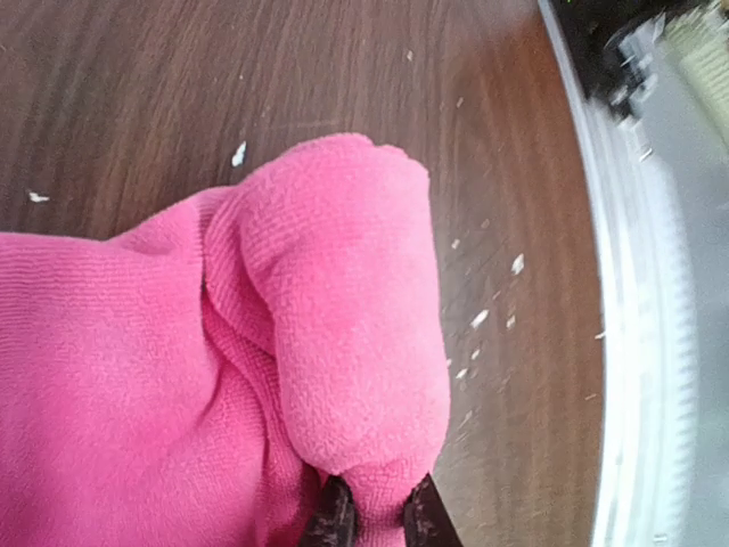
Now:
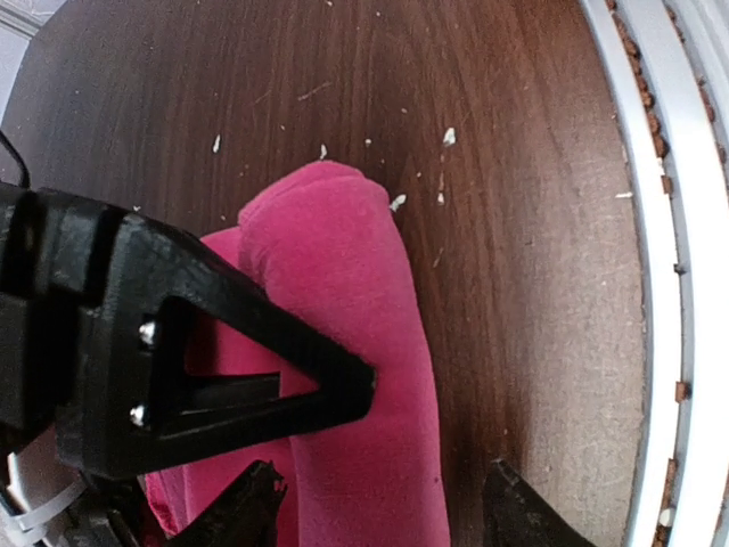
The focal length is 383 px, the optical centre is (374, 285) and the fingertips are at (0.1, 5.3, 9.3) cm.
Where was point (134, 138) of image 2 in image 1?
[53, 79]
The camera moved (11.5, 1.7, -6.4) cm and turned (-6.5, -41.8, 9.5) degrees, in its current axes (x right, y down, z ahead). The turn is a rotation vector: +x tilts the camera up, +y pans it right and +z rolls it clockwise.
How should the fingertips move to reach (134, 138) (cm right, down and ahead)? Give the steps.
In image 1: (53, 79)
Lens distortion: large, but it has little effect on this depth
Without the rotation = (53, 79) rotated by (6.5, 41.8, -9.5) degrees = (355, 107)
Shift in x = 355 − 134 = 221 px
Pixels from centre = 355 − 374 = -19 px
Depth = (focal length × move right − pixels from centre × move ahead) ÷ shift = (383 × 11.5 − (-19) × (-6.4)) ÷ 221 = (4404.5 − 121.6) ÷ 221 = 4282.9 ÷ 221 = 19.4 cm
Right of the camera ≈ -14.8 cm
Down from the camera ≈ -9.1 cm
Offset = (right, down, depth) − fingertips = (-14.8, -9.1, 19.4) − (0.1, 5.3, 9.3) = (-14.9, -14.4, 10.1) cm
Between the fingers? no
